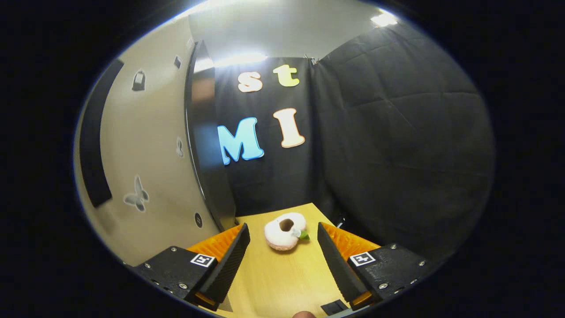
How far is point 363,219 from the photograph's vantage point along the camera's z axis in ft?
2.34

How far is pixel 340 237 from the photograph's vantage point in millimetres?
104

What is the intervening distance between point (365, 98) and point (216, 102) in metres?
1.00

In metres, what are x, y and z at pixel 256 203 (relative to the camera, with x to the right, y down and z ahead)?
(-0.173, 0.306, 0.884)

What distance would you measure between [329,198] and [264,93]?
1.03 metres

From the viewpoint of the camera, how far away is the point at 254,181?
88.5 centimetres

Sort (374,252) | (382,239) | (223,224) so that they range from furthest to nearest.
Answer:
(382,239) > (223,224) > (374,252)

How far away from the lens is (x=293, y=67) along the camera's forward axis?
3.392 ft

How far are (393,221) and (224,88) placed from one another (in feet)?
5.04

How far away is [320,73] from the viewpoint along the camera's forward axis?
0.91 m

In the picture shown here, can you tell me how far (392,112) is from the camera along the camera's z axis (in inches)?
20.03

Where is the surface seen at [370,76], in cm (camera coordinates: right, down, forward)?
(50.3, -55.8, 55.1)

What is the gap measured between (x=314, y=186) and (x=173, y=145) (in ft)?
2.98

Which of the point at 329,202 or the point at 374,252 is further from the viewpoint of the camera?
the point at 329,202

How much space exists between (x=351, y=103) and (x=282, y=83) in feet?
1.94

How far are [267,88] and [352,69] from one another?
0.66 meters

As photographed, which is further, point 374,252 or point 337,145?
point 337,145

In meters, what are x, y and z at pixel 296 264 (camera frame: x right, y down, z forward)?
(0.046, 0.396, 0.361)

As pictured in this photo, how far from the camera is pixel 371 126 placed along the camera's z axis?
2.136 ft

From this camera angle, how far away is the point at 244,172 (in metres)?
0.87

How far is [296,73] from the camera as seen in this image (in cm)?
102.9

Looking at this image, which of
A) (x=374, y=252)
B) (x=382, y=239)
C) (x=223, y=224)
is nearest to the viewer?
(x=374, y=252)

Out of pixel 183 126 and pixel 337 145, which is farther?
pixel 337 145
